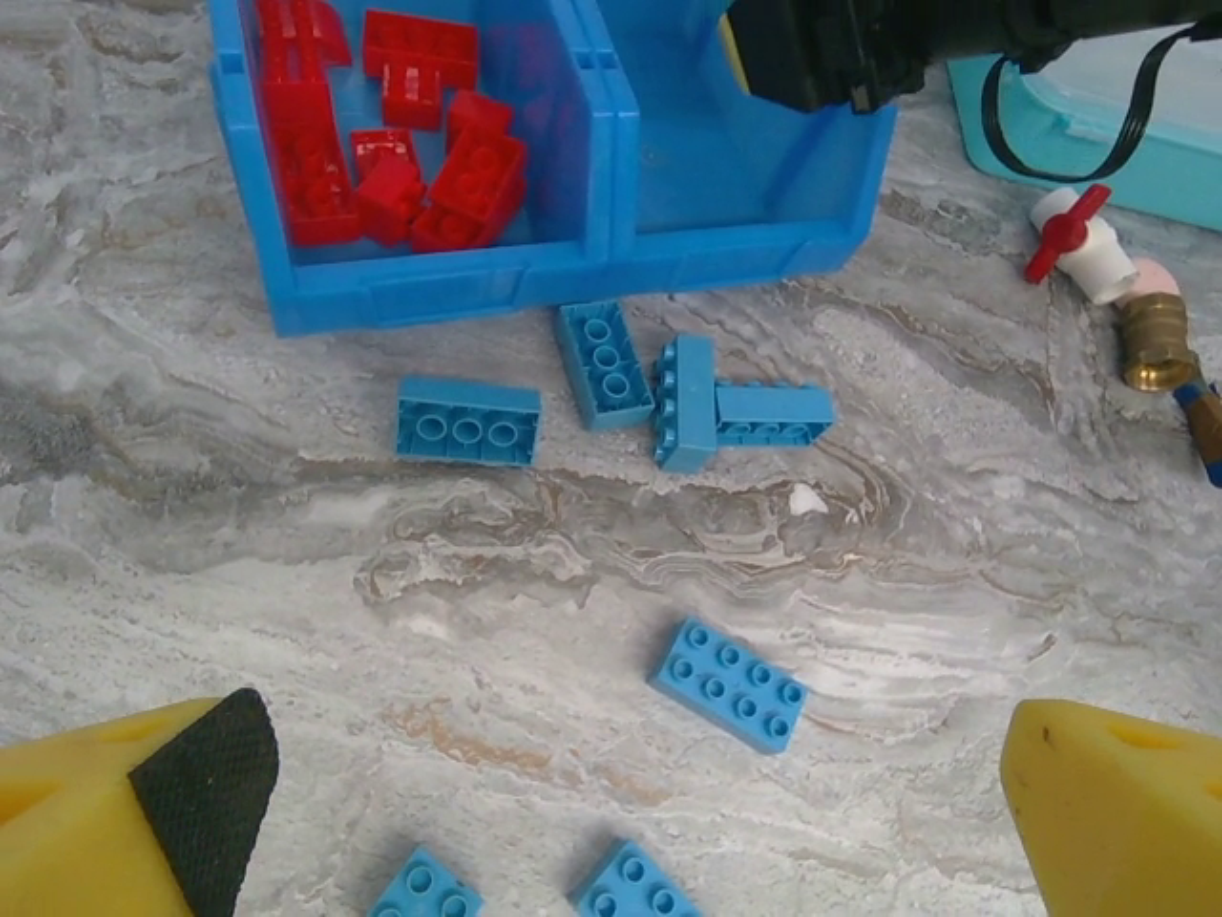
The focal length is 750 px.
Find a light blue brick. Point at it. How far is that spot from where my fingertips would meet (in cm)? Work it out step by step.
Where the fingertips would meet: at (630, 741), depth ≈ 9.3 cm
Light blue brick: at (684, 425), depth ≈ 36.0 cm
Ahead = object depth - fingertip depth = 36.0 - 9.3 = 26.7 cm
Right of the fingertips ≈ 2.9 cm
Down from the fingertips ≈ -5.2 cm
Total distance = sqrt(ahead^2 + right^2 + down^2) = sqrt(26.7^2 + 2.9^2 + (-5.2)^2) = 27.4 cm
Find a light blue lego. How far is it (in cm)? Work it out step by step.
Pixel: (604, 371)
Edge pixels: (581, 303), (624, 426)
Apparent size = sqrt((624 - 581)^2 + (426 - 303)^2) = 130 px
True size ≈ 6.8 cm
Depth = focal length * true size / apparent size = 750 * 6.8 / 130 = 39.2 cm
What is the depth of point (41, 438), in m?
0.316
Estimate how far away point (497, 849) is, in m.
0.296
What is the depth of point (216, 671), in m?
0.297
